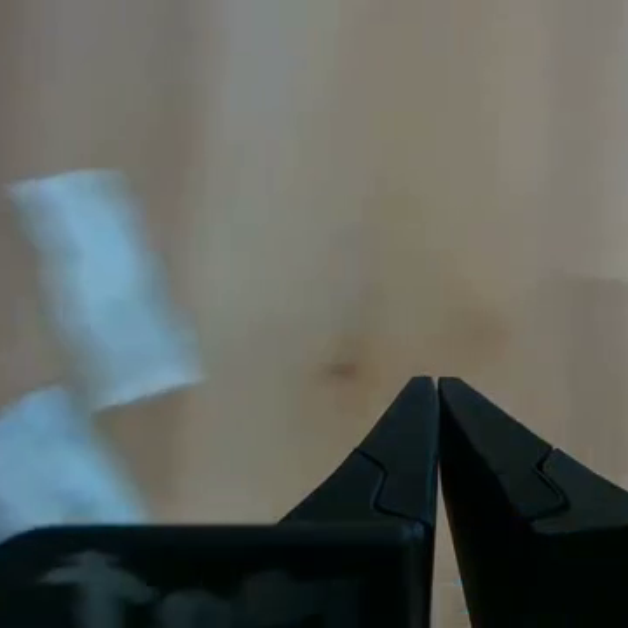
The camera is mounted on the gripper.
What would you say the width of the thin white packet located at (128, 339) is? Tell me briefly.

Close to 2.9 centimetres.

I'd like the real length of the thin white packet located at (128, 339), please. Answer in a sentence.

My estimate is 6.2 centimetres.

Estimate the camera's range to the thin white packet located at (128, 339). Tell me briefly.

Approximately 14.8 centimetres.

